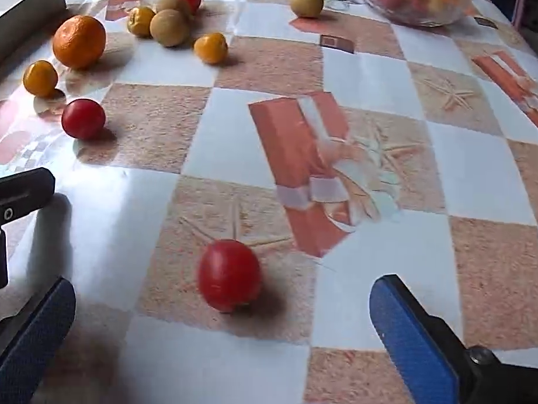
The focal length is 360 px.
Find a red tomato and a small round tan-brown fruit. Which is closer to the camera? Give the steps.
Red tomato: pixel (228, 270), depth ~ 11.0 cm
Small round tan-brown fruit: pixel (170, 25), depth ~ 22.3 cm
Depths: 11.0 < 22.3
Closer: red tomato
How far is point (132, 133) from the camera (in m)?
0.183
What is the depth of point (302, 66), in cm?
21.6
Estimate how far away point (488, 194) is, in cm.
15.0
